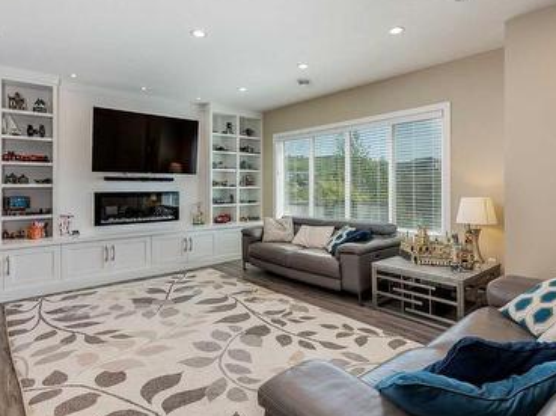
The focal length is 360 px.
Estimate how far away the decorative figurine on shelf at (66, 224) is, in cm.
462.9
